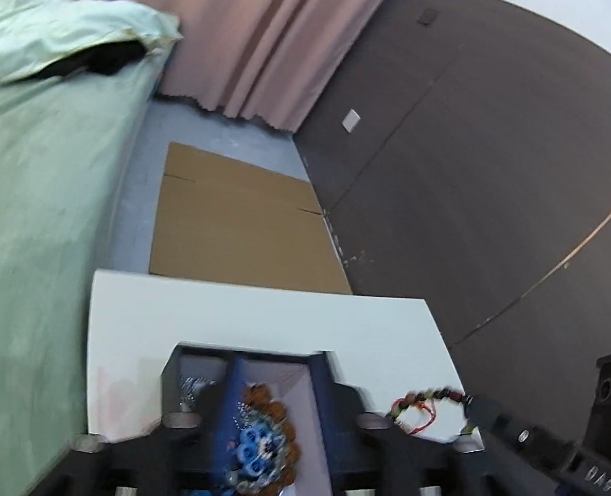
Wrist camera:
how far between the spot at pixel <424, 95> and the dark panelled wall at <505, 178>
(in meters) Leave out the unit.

0.461

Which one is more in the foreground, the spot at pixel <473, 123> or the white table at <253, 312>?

white table at <253, 312>

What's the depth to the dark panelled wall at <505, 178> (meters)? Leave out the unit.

0.699

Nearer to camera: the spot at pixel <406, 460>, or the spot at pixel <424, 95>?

spot at pixel <406, 460>

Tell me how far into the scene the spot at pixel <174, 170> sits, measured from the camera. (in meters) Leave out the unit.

1.060

